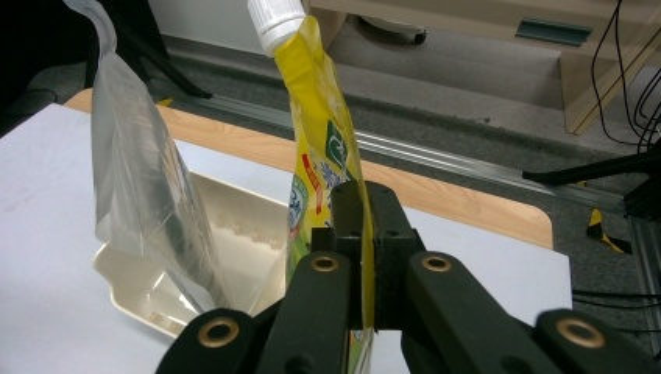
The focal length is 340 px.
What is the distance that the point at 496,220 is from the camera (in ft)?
1.464

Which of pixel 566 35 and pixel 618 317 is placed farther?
pixel 566 35

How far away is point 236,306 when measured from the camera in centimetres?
35.8

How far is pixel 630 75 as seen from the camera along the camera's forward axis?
111.3 cm

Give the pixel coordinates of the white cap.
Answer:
(275, 22)

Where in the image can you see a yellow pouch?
(321, 156)

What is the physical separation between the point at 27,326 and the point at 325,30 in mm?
1561

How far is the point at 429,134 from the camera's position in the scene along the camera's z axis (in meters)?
1.346

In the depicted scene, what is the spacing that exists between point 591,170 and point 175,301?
1245mm

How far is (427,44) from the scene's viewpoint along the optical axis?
5.629ft

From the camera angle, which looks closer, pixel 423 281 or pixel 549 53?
pixel 423 281

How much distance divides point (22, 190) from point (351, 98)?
3.967 ft

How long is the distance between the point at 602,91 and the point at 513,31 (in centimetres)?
37.8

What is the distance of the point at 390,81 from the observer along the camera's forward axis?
154.1 centimetres

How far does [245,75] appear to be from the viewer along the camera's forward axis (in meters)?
1.598

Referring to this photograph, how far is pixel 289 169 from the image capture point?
0.497 m

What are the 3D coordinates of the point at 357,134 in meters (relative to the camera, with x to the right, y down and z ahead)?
(0.111, -0.207, 1.351)

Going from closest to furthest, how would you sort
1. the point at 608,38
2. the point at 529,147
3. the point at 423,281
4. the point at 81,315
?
the point at 423,281 → the point at 81,315 → the point at 608,38 → the point at 529,147

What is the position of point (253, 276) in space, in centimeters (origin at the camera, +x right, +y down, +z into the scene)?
(-8.6, 10.1, 37.8)
